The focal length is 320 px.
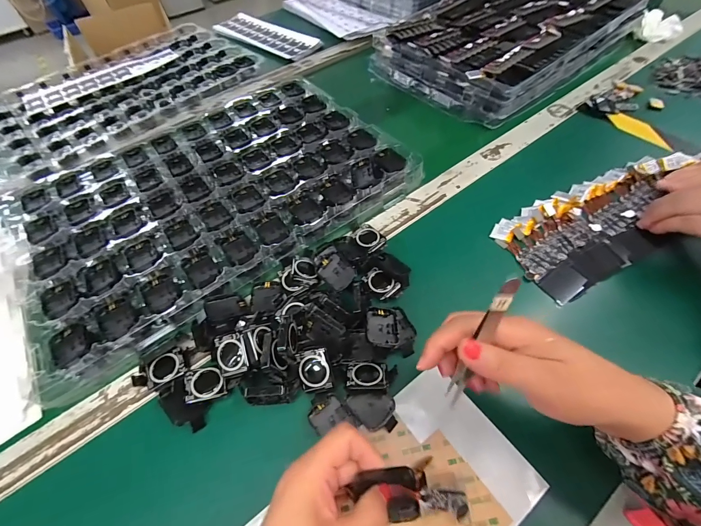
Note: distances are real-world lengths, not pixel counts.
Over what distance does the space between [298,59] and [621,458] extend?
790mm

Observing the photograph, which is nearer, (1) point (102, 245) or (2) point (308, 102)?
(1) point (102, 245)

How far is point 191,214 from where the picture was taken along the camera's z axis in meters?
0.409

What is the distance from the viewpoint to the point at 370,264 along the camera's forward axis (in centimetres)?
37.0

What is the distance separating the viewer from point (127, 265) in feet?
1.207

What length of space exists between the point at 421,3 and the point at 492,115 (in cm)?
42.8

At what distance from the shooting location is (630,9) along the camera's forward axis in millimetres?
600

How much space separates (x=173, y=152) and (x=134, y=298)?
9.93 inches

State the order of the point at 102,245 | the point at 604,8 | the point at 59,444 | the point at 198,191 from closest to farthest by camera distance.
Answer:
the point at 59,444 → the point at 102,245 → the point at 198,191 → the point at 604,8

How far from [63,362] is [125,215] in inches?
7.44

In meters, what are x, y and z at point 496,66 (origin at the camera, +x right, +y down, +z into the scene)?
(0.232, -0.312, 0.509)

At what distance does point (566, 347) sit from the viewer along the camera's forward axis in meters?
0.199

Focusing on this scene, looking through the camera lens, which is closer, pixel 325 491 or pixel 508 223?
pixel 325 491

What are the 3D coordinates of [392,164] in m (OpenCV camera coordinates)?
(0.057, -0.135, 0.436)

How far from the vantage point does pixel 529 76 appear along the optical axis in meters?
0.488

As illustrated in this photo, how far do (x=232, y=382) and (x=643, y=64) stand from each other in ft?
2.853

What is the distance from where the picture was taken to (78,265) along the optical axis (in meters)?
0.375

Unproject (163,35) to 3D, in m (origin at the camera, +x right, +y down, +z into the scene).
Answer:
(-0.447, -0.544, 0.763)

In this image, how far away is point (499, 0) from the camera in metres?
0.636

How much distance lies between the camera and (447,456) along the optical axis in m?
0.269

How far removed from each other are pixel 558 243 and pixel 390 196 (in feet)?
0.681

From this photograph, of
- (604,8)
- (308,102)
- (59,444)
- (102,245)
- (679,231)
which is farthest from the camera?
(604,8)

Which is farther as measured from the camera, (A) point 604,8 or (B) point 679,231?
(A) point 604,8
